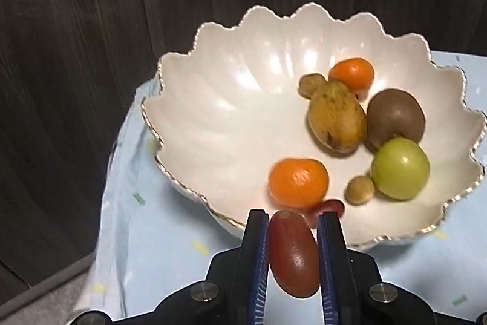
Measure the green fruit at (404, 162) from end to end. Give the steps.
Actual size ≈ 4.7 cm
Endpoints: (386, 195), (415, 142)
Size in pixels = √((415 − 386)² + (195 − 142)²) = 60 px
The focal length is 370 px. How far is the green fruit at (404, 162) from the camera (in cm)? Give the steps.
Depth = focal length × actual size ÷ size in pixels = 370 × 4.7 ÷ 60 = 29.0 cm
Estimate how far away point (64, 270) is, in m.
0.592
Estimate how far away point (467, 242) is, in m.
0.279
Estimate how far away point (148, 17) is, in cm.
45.9
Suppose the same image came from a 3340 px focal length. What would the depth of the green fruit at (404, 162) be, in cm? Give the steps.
Depth = focal length × actual size ÷ size in pixels = 3340 × 4.7 ÷ 60 = 261.6 cm
